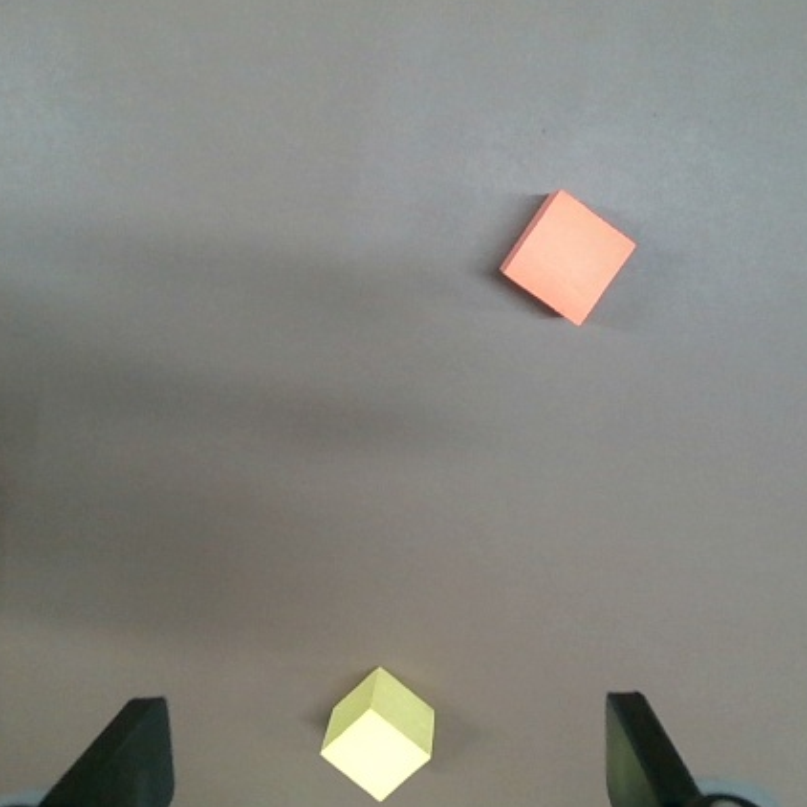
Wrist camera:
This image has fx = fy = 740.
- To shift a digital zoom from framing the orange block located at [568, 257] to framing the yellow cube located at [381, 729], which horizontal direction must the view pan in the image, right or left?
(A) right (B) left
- B
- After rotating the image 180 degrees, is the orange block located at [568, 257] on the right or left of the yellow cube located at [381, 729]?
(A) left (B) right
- A
